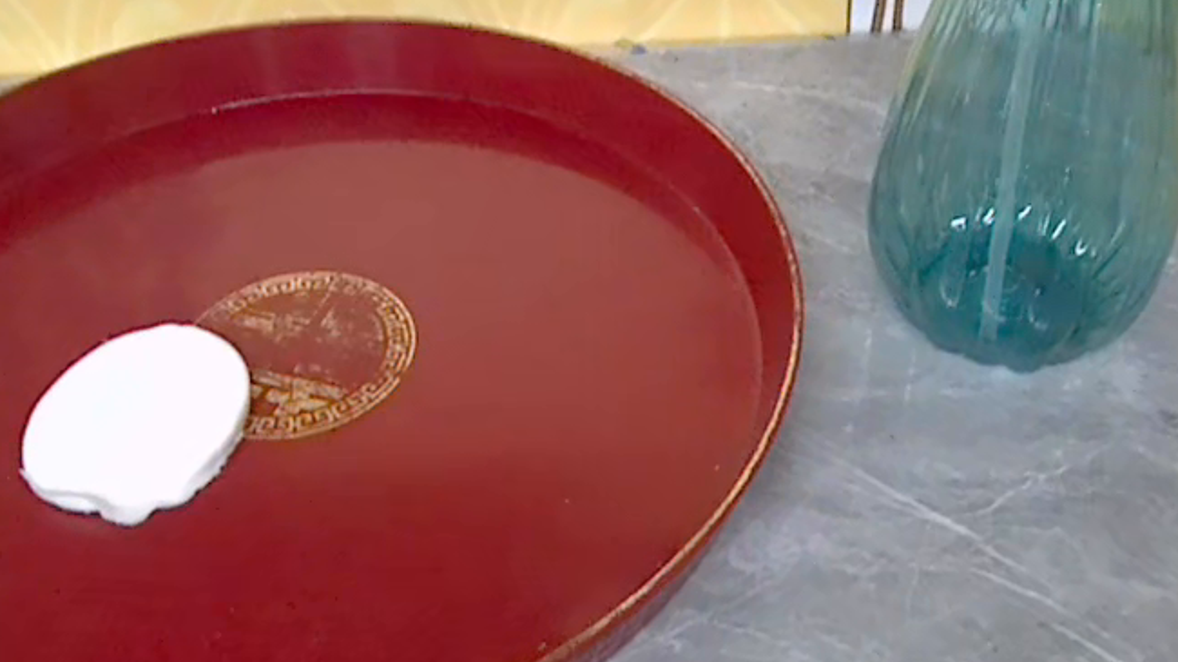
Query: What's the range from the camera to the round red tray @ (477,243)?
(a) 58 cm
(b) 41 cm
(c) 83 cm
(d) 118 cm
Result: (b)
Query: Not the length, the width: how wide is the small white dumpling wrapper @ (138,418)?
(a) 6 cm
(b) 13 cm
Result: (a)
Query: How far away does the small white dumpling wrapper @ (138,418) sit from the point where this was shot?
(a) 34 cm
(b) 13 cm
(c) 21 cm
(d) 55 cm
Result: (a)
